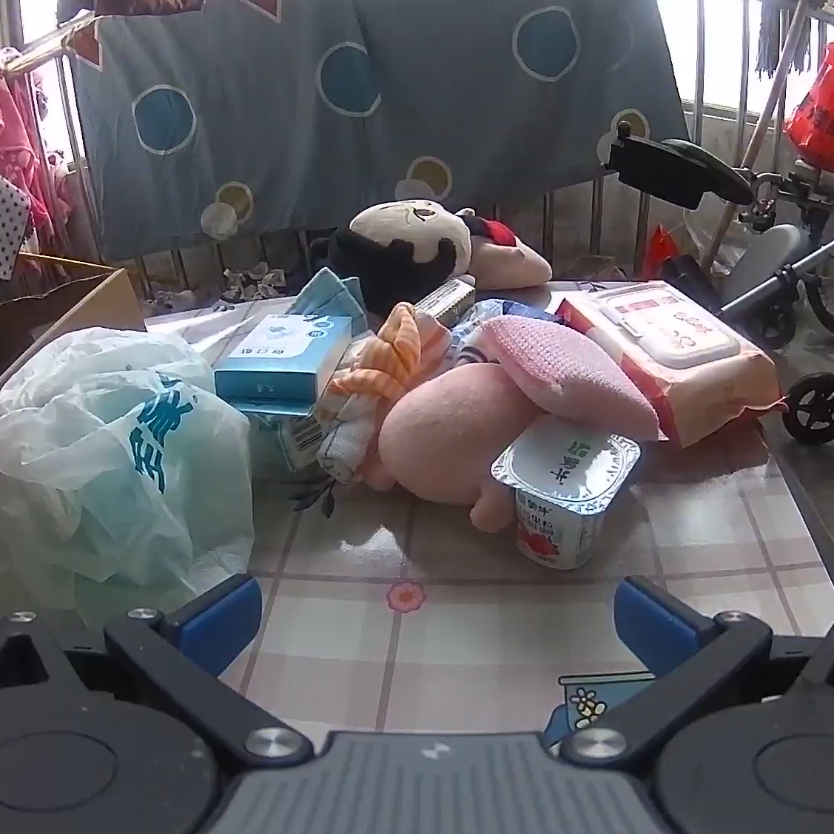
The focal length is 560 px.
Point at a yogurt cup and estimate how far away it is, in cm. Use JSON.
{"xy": [565, 472], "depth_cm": 27.2}
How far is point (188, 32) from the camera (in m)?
1.094
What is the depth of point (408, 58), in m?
1.173
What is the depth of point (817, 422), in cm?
94.1
